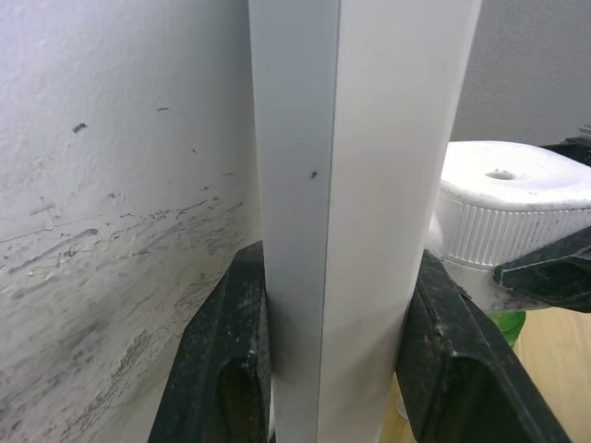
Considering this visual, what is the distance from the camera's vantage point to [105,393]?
0.322 feet

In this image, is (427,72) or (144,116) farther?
(144,116)

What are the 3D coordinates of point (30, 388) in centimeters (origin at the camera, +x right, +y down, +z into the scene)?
(-5.8, 3.7, 7.9)

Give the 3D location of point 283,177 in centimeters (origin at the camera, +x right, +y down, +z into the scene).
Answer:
(-0.2, -0.7, 5.8)

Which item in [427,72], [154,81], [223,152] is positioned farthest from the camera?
[223,152]

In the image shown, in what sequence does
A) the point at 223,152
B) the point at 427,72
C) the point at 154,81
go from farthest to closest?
1. the point at 223,152
2. the point at 154,81
3. the point at 427,72

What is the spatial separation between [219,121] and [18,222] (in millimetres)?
51

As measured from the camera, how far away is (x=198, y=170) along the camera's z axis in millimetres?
96

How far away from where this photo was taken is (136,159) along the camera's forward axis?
7.8 cm

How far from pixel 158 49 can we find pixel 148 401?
4.07 inches

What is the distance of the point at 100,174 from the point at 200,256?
0.04m

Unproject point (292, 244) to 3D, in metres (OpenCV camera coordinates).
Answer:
(-0.001, 0.004, 0.061)

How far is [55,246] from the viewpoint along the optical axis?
7.1cm

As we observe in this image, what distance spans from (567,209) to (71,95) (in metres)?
0.12

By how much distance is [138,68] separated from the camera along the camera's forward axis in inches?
2.79

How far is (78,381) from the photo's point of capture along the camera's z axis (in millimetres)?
89

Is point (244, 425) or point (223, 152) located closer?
point (244, 425)

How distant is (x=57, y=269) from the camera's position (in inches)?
2.88

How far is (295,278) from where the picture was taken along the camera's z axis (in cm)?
6.4

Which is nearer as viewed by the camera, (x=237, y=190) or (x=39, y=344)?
(x=39, y=344)

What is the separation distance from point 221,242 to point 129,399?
0.05m

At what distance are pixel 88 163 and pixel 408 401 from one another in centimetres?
7.8

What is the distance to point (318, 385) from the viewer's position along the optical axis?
7.4cm
